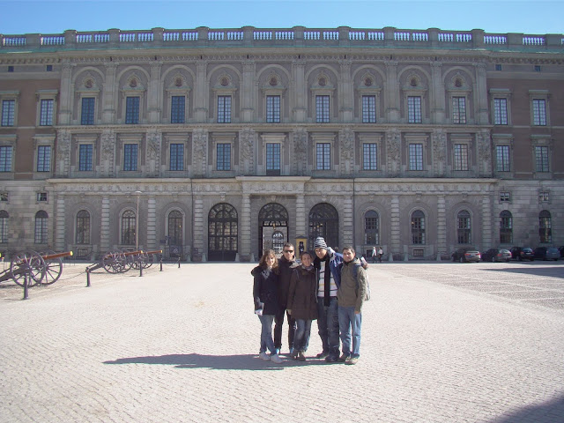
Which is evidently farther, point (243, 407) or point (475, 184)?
point (475, 184)

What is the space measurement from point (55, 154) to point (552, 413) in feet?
142

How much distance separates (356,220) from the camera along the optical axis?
39125 mm

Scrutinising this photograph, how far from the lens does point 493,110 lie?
41500mm

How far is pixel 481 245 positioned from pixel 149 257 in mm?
27848

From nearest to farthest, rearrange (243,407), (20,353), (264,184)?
(243,407)
(20,353)
(264,184)

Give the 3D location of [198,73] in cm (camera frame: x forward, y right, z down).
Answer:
(4019, -735, -1218)

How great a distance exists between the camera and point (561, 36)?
42812 mm

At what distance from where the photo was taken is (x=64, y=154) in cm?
4003

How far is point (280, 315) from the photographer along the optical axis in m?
8.24

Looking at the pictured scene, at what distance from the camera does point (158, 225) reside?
129ft

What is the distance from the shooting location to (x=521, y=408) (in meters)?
5.53

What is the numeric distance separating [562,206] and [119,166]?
39970 mm

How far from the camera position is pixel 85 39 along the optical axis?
42000 millimetres

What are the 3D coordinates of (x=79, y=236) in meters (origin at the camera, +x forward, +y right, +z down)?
(39.78, -17.68, 2.20)

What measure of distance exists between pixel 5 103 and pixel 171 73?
15.7 meters

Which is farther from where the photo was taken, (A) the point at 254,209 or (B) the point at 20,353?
(A) the point at 254,209

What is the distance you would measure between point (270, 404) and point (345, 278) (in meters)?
2.84

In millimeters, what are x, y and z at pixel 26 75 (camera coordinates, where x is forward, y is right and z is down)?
(41531, -23282, -12425)

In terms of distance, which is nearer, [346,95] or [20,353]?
[20,353]

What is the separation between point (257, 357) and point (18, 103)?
140 feet

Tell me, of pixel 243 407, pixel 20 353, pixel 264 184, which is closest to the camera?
pixel 243 407

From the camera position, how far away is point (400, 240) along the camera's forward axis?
3919 cm
